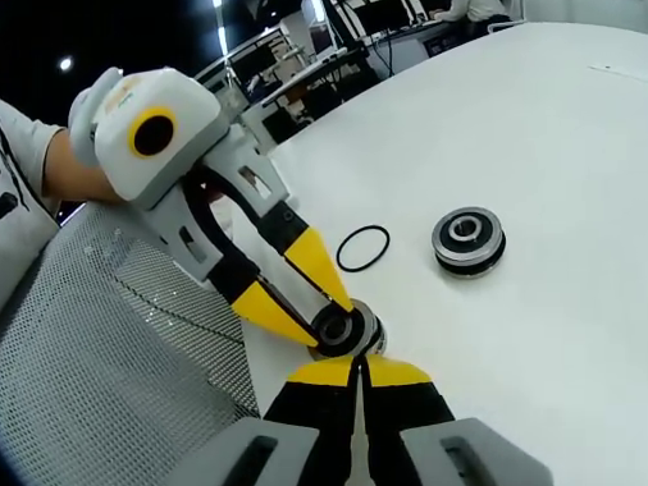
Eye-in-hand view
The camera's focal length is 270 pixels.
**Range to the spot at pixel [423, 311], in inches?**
5.4

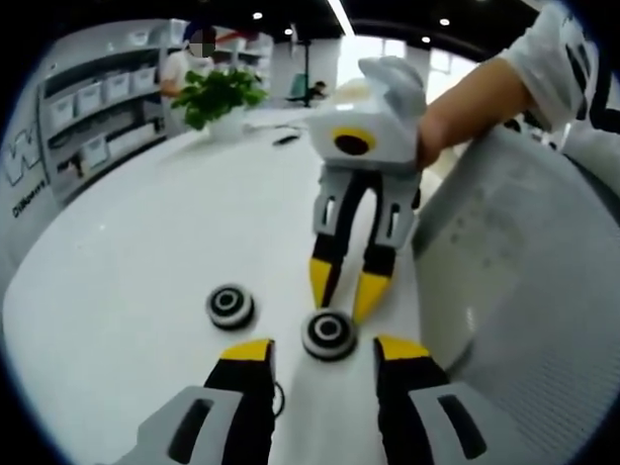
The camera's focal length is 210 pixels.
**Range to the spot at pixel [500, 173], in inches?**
6.5

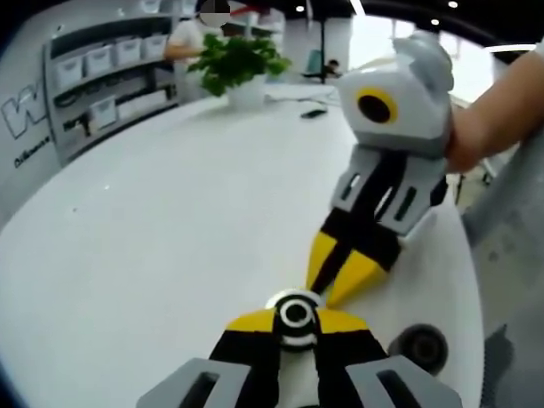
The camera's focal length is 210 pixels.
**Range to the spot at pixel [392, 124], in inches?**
4.5

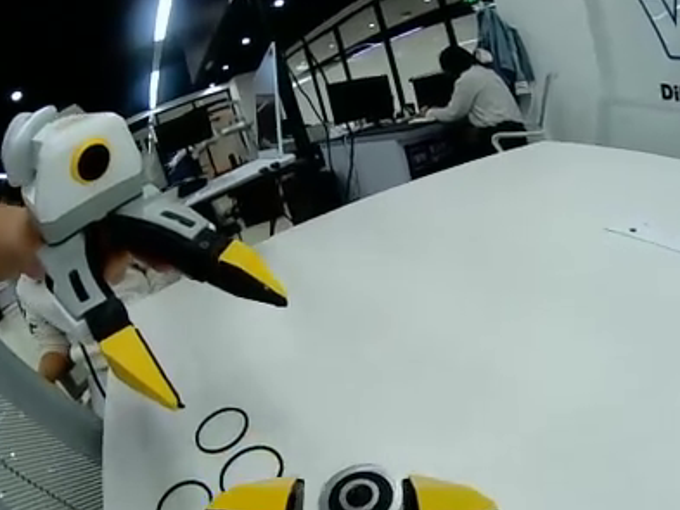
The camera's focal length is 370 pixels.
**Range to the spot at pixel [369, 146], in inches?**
88.7

